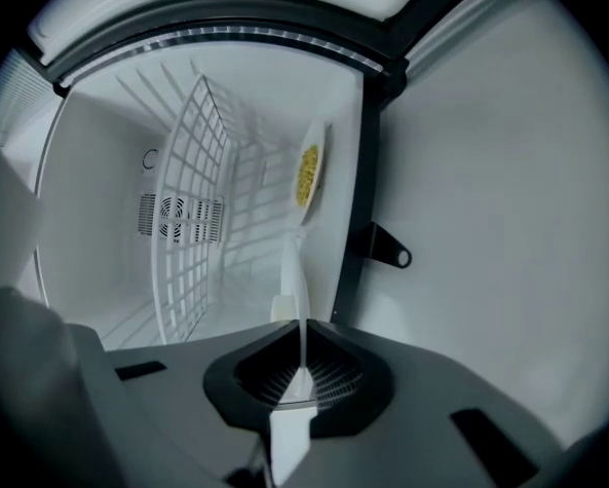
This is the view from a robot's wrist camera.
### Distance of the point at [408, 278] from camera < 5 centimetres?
no

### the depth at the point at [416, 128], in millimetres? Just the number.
105

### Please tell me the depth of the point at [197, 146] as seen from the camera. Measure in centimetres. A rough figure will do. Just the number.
17

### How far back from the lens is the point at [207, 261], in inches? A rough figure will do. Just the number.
11

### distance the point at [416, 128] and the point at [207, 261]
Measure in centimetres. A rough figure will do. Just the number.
36

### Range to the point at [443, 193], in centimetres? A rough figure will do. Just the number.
9

